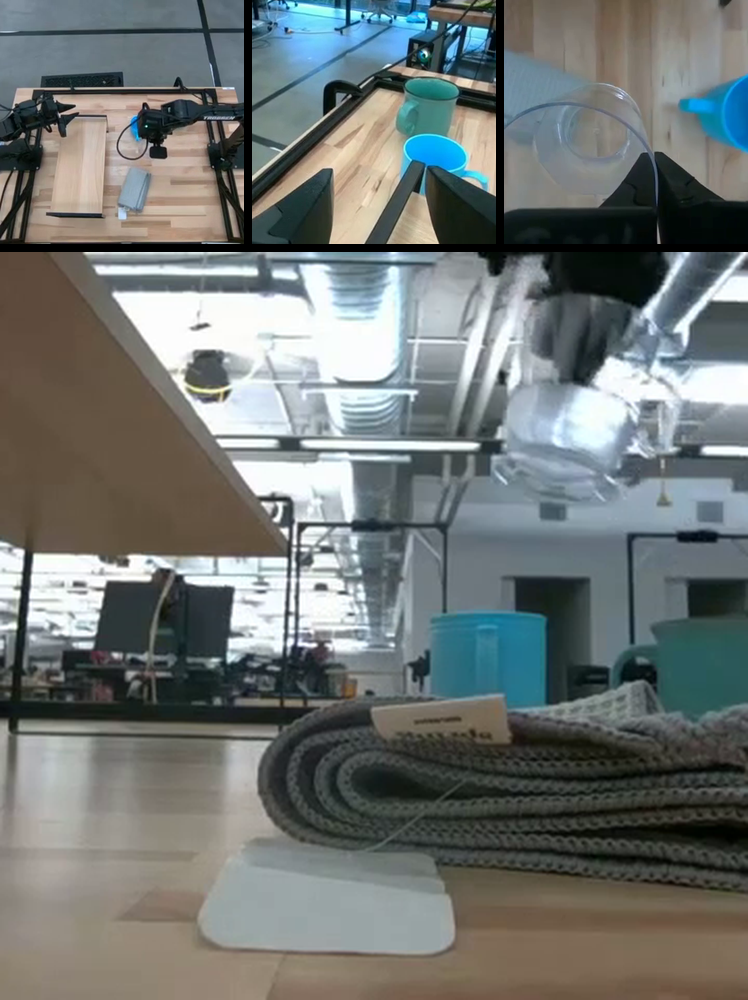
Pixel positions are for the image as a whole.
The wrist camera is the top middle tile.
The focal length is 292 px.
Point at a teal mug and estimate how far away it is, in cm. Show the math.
Pixel: (430, 104)
Endpoints: (402, 103), (452, 115)
Apparent size = sqrt((452 - 402)**2 + (115 - 103)**2) = 51 px
Physical size ~ 9.9 cm
Distance from the camera = focal length * physical size / apparent size = 292 * 9.9 / 51 = 56.7 cm
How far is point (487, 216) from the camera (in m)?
0.067
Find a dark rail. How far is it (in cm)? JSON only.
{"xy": [358, 100], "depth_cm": 70.5}
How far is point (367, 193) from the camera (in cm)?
45.3
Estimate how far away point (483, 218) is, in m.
0.067
